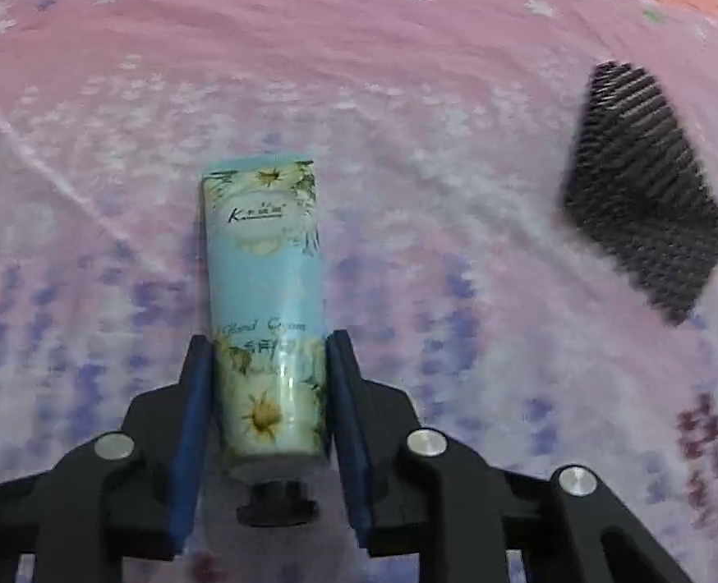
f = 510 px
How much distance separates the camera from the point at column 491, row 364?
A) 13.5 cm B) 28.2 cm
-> A
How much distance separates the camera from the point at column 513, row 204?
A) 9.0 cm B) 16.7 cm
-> B
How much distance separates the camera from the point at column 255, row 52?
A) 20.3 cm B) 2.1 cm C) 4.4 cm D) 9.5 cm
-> A
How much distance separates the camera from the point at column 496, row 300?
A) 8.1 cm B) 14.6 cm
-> B
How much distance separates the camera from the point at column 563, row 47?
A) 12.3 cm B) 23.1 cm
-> B
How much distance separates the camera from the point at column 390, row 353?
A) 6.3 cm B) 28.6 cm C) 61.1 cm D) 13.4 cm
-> D
